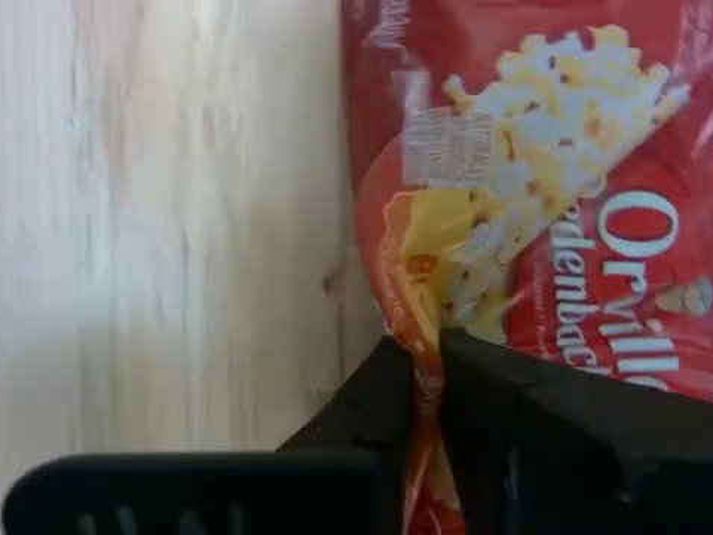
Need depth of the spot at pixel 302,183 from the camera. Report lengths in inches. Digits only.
4.3
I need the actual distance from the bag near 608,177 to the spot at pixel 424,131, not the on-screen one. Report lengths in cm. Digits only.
4.1
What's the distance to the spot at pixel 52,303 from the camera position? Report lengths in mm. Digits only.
100
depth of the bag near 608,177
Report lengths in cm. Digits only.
10.0
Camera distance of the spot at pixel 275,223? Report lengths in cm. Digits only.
10.9
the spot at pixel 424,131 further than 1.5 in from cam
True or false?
True.
